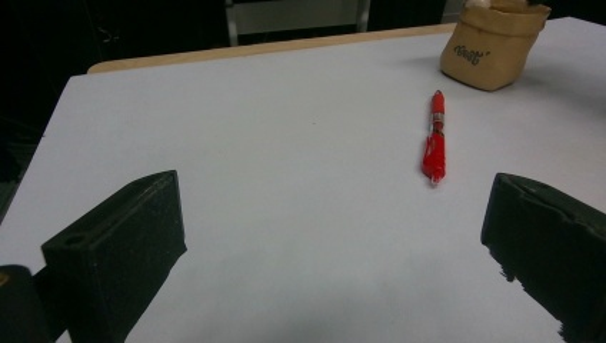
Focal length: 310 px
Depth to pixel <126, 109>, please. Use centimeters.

30 cm.

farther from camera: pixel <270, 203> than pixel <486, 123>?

No.

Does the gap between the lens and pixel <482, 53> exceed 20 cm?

Yes.

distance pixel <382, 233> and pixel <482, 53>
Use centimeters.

25 cm.

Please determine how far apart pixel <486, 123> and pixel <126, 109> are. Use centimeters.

34 cm.

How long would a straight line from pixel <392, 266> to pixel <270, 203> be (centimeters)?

8 cm.

